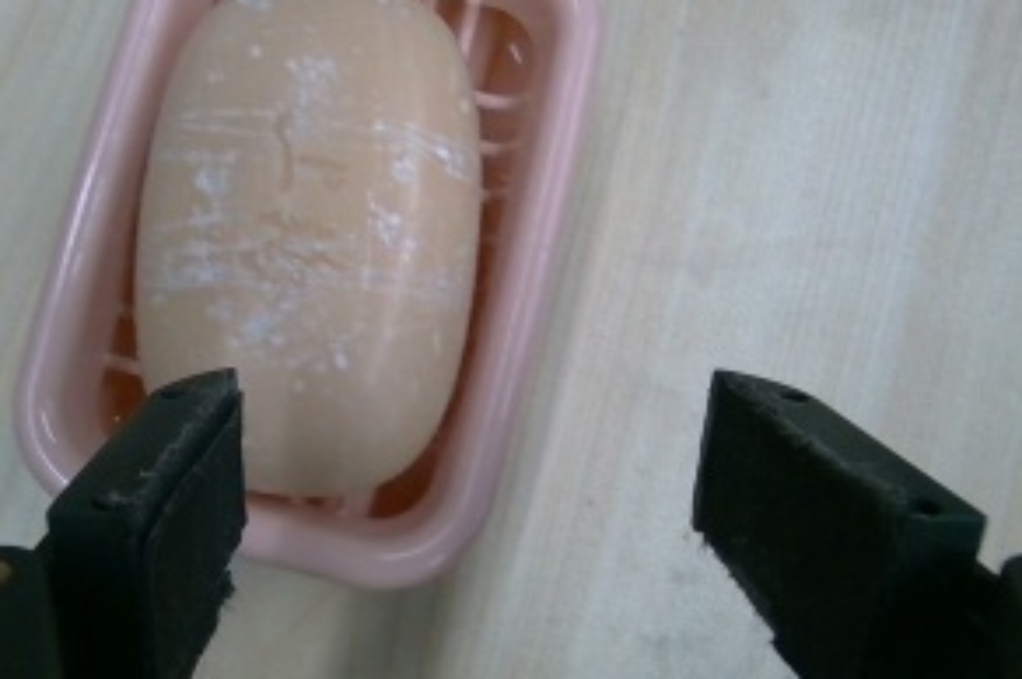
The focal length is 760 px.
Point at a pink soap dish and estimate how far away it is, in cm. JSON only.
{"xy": [383, 540], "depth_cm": 12.8}
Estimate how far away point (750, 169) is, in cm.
16.7
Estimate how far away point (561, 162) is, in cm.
13.8
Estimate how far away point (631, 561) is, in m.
0.159
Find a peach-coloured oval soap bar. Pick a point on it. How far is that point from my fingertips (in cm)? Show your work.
Where the fingertips would meet: pixel (471, 425), depth ~ 11.4 cm
Peach-coloured oval soap bar: pixel (309, 183), depth ~ 12.0 cm
Ahead = object depth - fingertip depth = 12.0 - 11.4 = 0.6 cm
Right of the fingertips ~ -2.5 cm
Down from the fingertips ~ -3.8 cm
Distance = sqrt(ahead**2 + right**2 + down**2) = sqrt(0.6**2 + (-2.5)**2 + (-3.8)**2) = 4.6 cm
